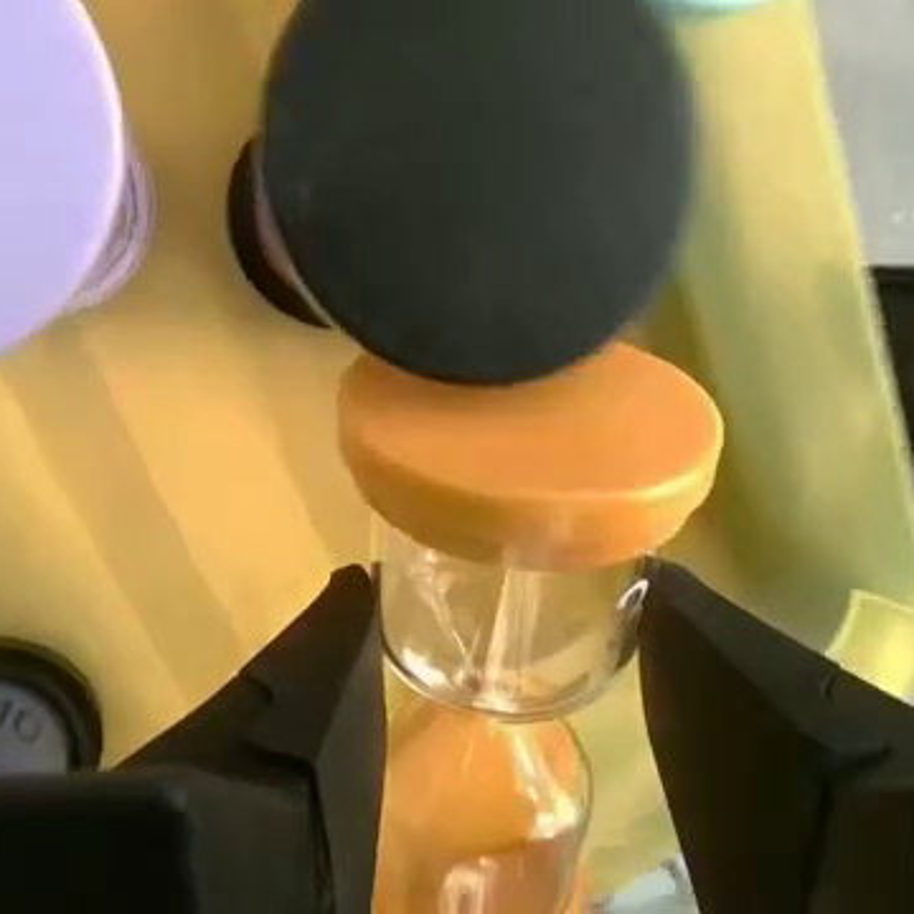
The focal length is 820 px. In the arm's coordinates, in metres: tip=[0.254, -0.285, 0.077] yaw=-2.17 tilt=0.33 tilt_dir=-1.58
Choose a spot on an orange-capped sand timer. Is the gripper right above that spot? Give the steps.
Orange-capped sand timer: pixel (514, 549)
Going straight down, the gripper lands at: (525, 596)
Gap right in the picture ≈ -0.012 m
Gap up in the picture ≈ 0.016 m
Picture right, in the arm's axes = (cos(yaw), sin(yaw)) = (cos(-2.17), sin(-2.17)) = (-0.564, -0.826)
Picture up, in the arm's axes = (-sin(yaw), cos(yaw)) = (0.826, -0.564)
Move = gap right × picture right + gap up × picture up = -0.012 × (-0.564, -0.826) + 0.016 × (0.826, -0.564) = (0.020, 0.001) m
New position = tip + move = (0.254, -0.285) + (0.020, 0.001) = (0.274, -0.284) m
Distance to move = √(0.020² + 0.001²) = 0.02002 m
Lined up (within 0.02 m)? 0.02002 ≥ 0.02, so no
